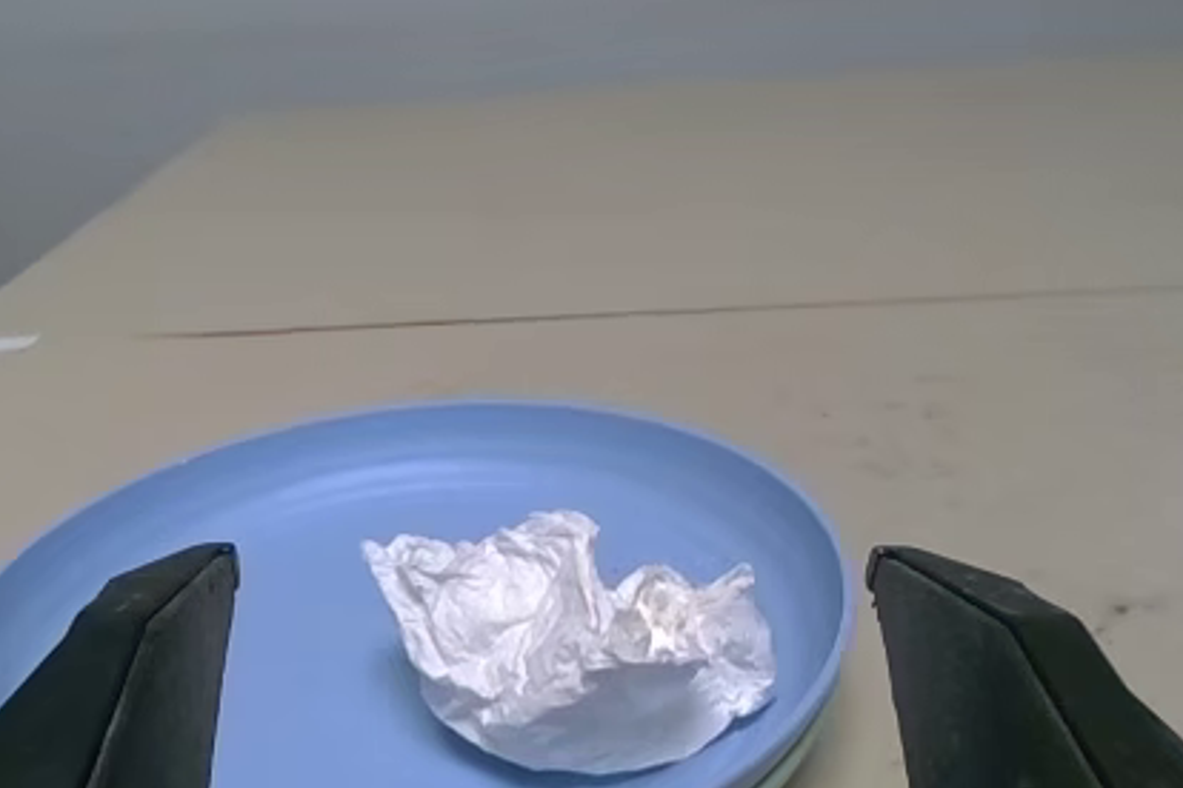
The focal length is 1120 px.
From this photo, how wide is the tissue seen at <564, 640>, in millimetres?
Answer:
It's about 65 mm across.
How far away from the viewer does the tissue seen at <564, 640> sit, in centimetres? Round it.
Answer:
It's about 20 cm away.
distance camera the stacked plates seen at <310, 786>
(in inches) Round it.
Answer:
About 9 in from the camera.
